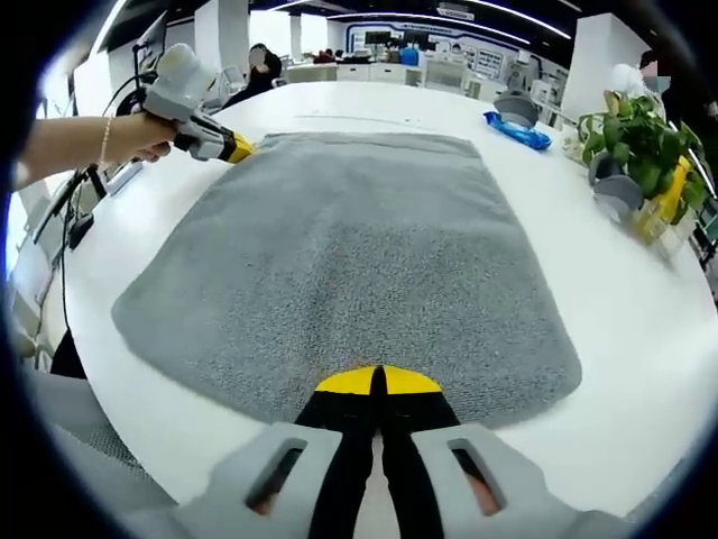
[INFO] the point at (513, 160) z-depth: 13 inches
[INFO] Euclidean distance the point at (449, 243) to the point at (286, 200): 6 inches
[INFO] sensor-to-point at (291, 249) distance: 7 inches
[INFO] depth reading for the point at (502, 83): 73 inches
